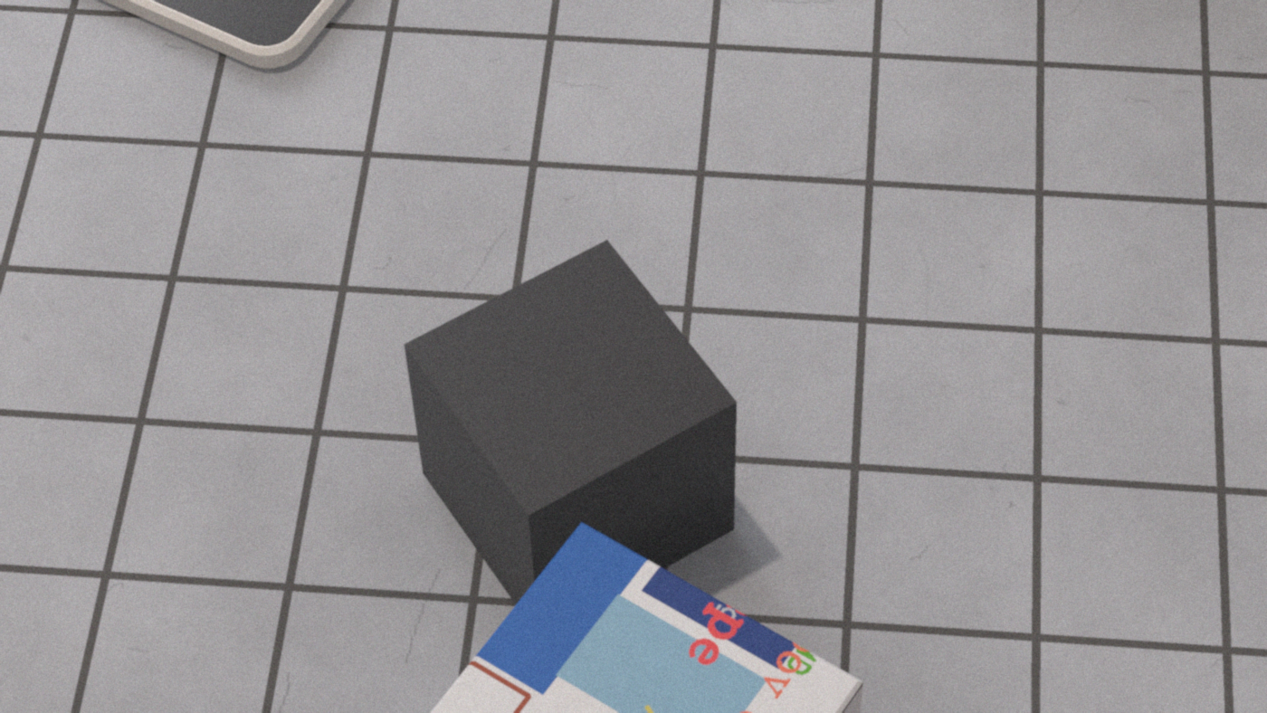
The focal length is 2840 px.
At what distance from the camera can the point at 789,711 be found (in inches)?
21.99

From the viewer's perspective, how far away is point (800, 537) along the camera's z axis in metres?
0.662

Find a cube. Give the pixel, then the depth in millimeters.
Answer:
[574,422], 617 millimeters

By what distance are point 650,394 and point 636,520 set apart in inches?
1.21

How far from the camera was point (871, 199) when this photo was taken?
718 millimetres

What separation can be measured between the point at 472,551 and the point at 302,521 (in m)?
0.041

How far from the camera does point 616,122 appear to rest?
0.734m

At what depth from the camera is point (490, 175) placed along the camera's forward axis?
72.5 cm

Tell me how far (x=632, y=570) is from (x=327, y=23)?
23.4cm

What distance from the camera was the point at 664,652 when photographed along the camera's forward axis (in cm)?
56.7

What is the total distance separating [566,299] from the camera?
0.636 m

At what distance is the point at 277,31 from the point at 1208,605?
0.282 m

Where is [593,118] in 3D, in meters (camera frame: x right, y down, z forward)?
(-0.010, -0.061, 0.735)

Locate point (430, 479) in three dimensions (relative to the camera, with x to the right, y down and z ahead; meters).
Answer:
(-0.048, 0.029, 0.669)

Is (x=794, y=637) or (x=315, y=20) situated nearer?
(x=794, y=637)

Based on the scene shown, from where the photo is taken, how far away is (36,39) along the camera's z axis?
754 millimetres

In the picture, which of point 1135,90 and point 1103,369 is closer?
point 1103,369

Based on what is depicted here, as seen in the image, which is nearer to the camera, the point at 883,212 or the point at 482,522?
the point at 482,522
